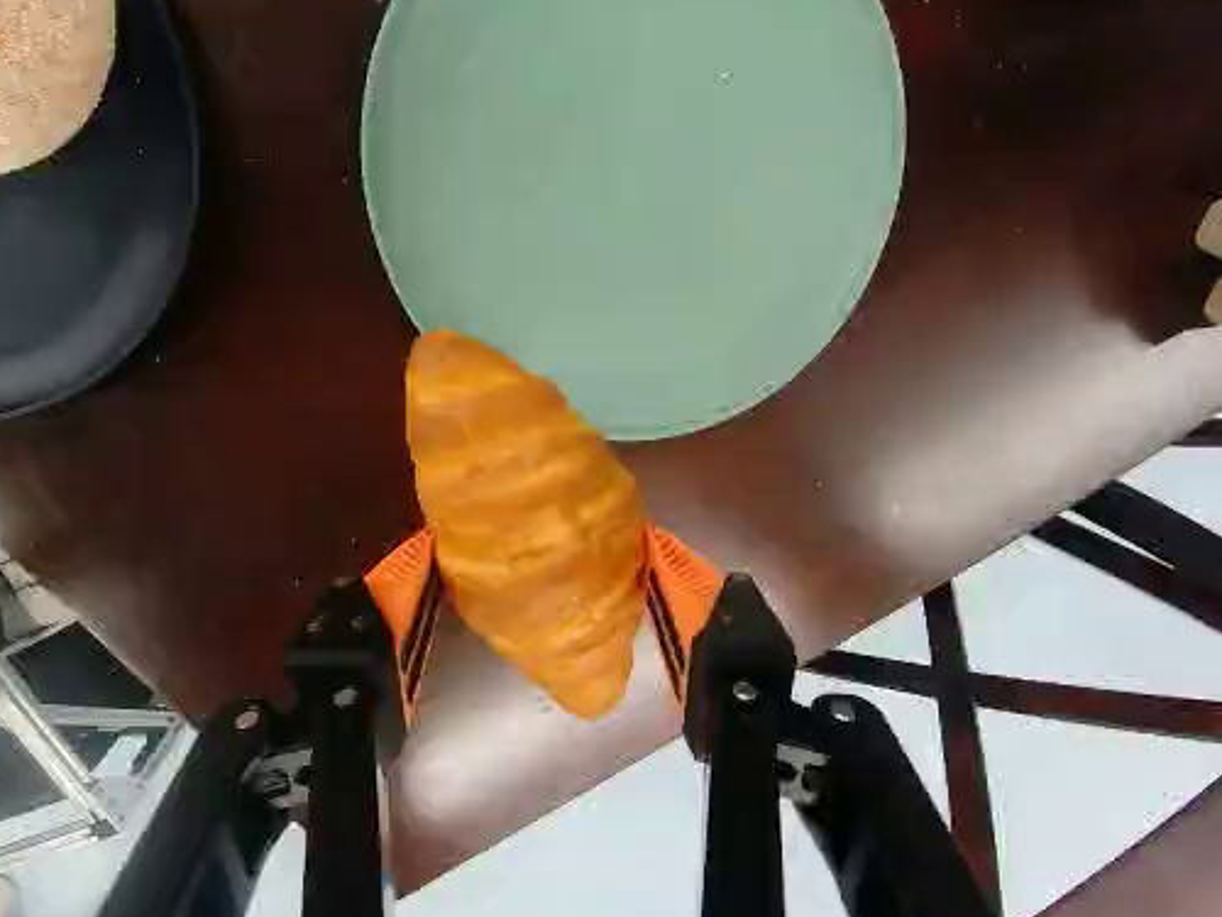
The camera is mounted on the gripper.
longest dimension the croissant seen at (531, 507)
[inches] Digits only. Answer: 4.8
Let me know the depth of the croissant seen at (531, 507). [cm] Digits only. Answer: 15.8
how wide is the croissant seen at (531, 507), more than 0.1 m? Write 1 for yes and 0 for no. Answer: 0
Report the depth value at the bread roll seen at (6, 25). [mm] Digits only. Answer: 199
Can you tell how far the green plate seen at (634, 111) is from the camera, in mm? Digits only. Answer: 271
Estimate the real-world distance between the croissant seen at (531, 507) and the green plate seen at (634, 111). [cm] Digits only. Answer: 21.4
